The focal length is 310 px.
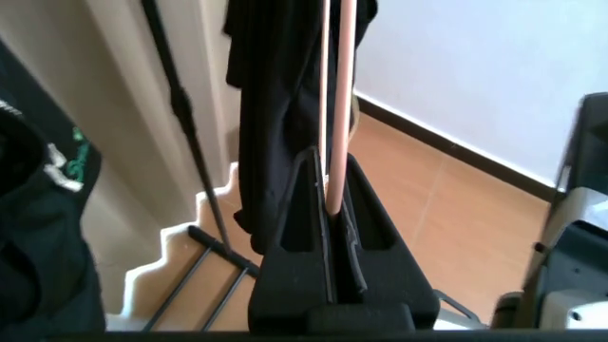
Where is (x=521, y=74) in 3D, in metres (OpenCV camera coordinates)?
(0.824, -0.365, 1.145)

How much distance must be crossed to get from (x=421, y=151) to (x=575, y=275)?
132.6 cm

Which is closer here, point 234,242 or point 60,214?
point 60,214

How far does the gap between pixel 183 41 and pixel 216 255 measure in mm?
779

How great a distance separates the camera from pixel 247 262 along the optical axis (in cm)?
115.1

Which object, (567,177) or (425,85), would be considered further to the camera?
(425,85)

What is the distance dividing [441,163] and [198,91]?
4.004ft

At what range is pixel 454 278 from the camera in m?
1.218

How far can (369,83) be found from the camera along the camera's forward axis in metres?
1.568

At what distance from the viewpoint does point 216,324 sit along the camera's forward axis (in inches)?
41.02

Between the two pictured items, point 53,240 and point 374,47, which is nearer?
point 53,240

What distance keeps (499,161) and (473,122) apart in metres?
0.244

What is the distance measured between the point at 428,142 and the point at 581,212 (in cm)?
132.4

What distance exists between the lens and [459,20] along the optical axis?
1131 mm

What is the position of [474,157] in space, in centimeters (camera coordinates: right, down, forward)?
(84.4, -7.0, 149.7)

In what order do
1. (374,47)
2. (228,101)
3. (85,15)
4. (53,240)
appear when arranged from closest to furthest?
(53,240) < (85,15) < (228,101) < (374,47)

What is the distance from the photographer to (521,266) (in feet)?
4.143

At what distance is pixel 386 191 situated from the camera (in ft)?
4.685

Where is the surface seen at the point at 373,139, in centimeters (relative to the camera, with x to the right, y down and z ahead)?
(37.7, -17.0, 161.4)

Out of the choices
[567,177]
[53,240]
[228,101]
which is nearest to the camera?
[53,240]

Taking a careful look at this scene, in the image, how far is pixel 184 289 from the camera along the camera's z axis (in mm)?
1099

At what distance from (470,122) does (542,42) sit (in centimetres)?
42.5

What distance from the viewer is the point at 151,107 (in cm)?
72.9
